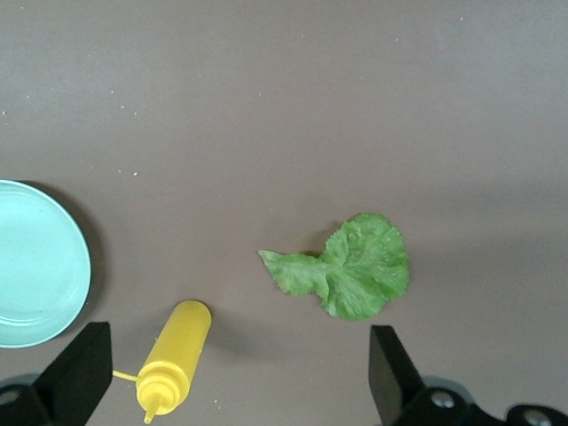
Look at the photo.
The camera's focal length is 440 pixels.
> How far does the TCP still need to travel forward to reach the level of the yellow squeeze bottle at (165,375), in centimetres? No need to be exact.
20 cm or so.
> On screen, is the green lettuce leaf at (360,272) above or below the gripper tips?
In the 2D image, the green lettuce leaf at (360,272) is above the gripper tips.
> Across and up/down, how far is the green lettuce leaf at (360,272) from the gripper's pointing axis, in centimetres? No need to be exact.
It's 11 cm right and 9 cm down in the gripper's frame.
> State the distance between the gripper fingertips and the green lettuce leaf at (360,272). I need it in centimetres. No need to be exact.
I'd put it at 36 cm.
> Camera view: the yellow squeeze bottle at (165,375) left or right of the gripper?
Left, that's it.
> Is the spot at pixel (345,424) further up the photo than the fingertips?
No.
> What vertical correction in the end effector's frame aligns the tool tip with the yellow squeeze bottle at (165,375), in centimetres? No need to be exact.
Move 14 cm down.
